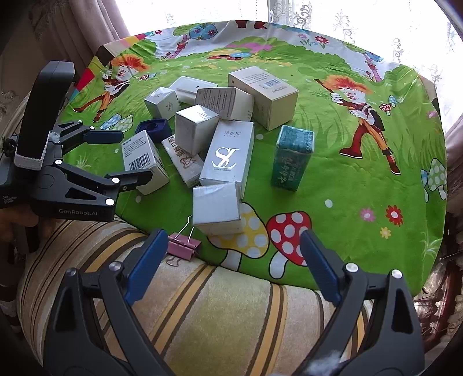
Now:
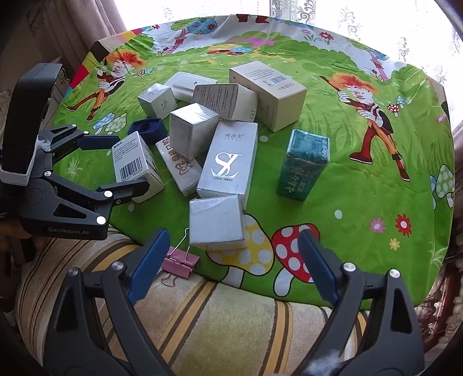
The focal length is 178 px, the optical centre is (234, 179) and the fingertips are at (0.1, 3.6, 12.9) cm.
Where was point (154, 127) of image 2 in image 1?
[160, 126]
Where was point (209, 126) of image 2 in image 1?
[210, 125]
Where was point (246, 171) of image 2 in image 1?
[243, 162]
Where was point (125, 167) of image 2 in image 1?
[134, 161]
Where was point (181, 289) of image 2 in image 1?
[183, 270]
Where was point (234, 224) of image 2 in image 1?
[231, 206]
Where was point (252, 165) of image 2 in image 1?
[248, 158]
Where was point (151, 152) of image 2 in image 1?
[157, 150]
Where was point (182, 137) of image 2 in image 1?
[186, 135]
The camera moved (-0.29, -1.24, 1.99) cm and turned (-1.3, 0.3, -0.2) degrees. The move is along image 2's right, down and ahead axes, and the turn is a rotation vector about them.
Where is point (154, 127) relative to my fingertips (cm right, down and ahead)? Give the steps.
Match in image 1: (160, 126)
Lens distortion: too large to triangulate
Depth ≈ 20.4 cm
Right of the camera ≈ -10.2 cm
Down from the camera ≈ -6.7 cm
From the fingertips = (right, down, depth) - fingertips = (-10.2, -6.7, 20.4) - (0.1, 3.6, 12.9) = (-10.3, -10.3, 7.5) cm
Would the fingertips close on that exact spot? no
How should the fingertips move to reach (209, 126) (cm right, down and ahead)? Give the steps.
Match in image 1: (210, 125)
Lens distortion: small
Corrected for the turn = (210, 125) rotated by (1.3, -0.3, 0.2) degrees = (209, 120)
Shift in y = 120 - 126 = -6 px, too small to triangulate
Depth ≈ 16.9 cm
Right of the camera ≈ -2.4 cm
Down from the camera ≈ -5.2 cm
From the fingertips = (right, down, depth) - fingertips = (-2.4, -5.2, 16.9) - (0.1, 3.6, 12.9) = (-2.5, -8.8, 4.0) cm
Would the fingertips close on that exact spot? no
